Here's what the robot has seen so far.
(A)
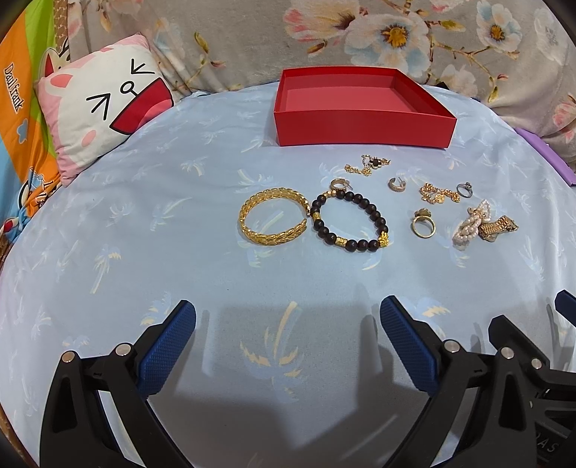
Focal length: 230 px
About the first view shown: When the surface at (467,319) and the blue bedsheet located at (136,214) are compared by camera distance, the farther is the blue bedsheet located at (136,214).
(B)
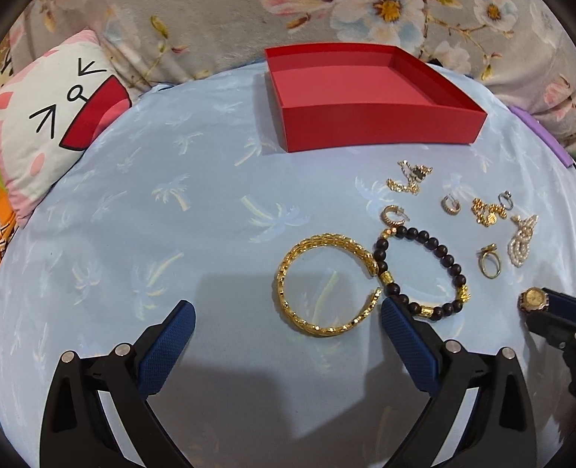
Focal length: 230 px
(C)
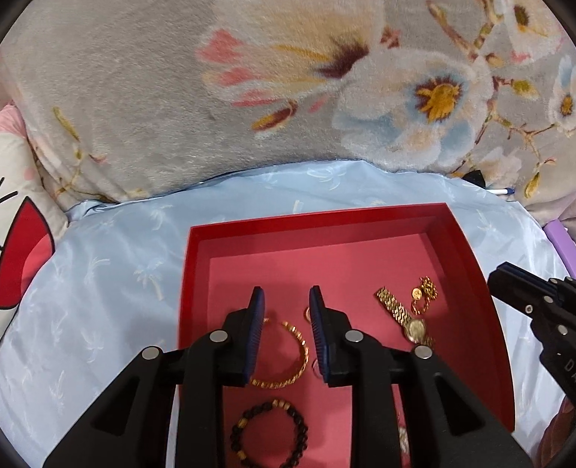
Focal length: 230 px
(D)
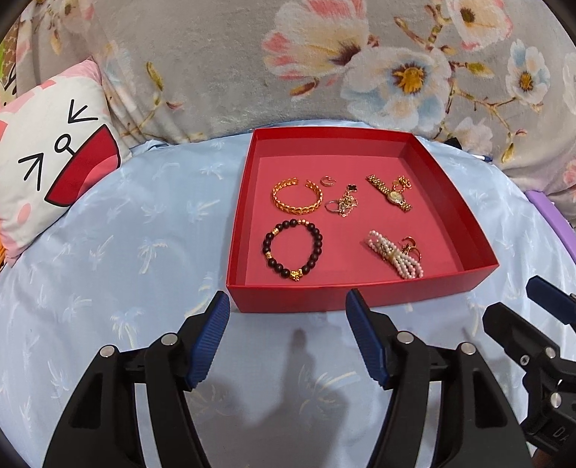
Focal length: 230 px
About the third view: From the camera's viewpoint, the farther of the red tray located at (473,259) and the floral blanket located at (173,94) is the floral blanket.
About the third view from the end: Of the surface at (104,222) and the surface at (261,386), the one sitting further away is the surface at (104,222).
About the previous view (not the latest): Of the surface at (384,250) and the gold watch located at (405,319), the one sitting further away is the surface at (384,250).
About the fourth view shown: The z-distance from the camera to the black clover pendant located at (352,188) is 27.9 centimetres.
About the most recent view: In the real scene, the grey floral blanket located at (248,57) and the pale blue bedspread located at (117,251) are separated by 36.4 centimetres, point to point.
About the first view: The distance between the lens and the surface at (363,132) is 25.2 centimetres.
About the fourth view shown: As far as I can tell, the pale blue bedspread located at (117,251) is 22.5 centimetres from the camera.
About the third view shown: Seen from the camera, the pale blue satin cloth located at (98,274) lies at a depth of 20.3 centimetres.
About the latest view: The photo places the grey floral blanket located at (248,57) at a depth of 30.6 centimetres.
